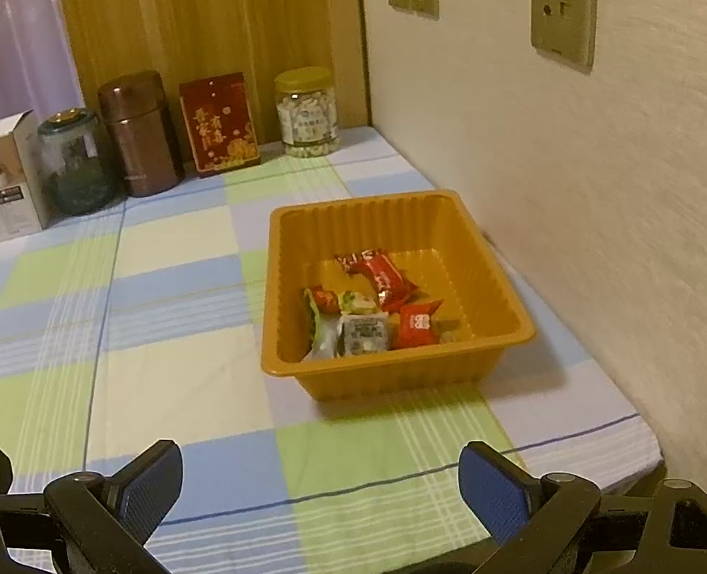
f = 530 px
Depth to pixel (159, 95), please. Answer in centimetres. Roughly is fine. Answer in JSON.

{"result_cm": 80}

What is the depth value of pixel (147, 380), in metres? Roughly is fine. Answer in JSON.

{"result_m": 0.50}

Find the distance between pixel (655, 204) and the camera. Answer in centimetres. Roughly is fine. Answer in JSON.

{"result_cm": 36}

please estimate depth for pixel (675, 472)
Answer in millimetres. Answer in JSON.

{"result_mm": 367}

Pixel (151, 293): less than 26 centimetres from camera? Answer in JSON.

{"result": false}

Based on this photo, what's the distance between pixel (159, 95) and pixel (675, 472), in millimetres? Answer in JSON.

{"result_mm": 859}

